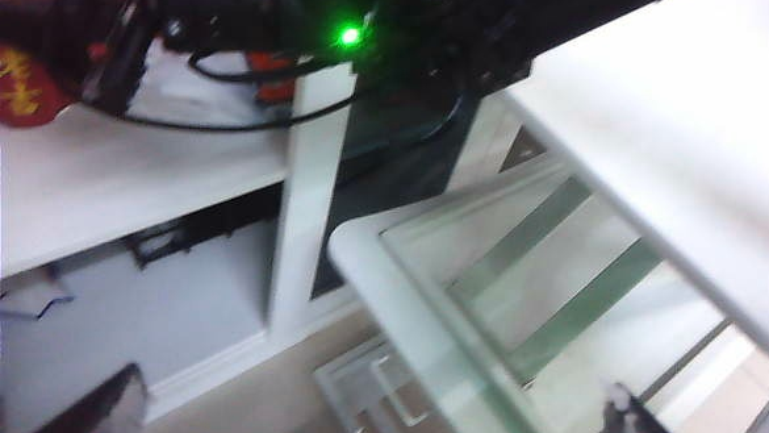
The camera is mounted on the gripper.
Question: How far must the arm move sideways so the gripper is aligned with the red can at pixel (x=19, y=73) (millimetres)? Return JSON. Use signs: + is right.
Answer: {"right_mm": -212}

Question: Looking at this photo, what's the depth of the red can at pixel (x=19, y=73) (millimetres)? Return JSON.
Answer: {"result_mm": 317}

